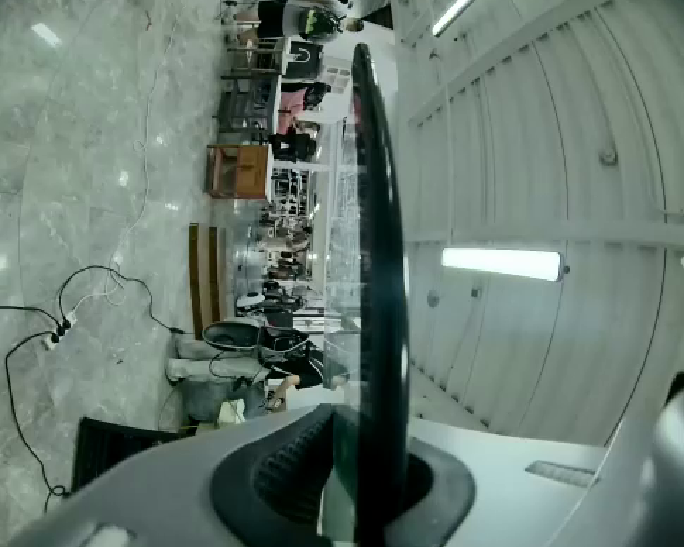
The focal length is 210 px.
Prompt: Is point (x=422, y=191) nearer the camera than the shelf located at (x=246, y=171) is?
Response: No

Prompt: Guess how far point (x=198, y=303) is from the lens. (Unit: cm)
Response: 193.5 cm

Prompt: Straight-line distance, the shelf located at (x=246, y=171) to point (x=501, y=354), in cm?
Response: 330.8 cm

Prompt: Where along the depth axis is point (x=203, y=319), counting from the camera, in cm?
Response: 199.7 cm

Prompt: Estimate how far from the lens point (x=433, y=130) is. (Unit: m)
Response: 2.726 m

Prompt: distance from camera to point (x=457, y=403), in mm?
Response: 2030 mm

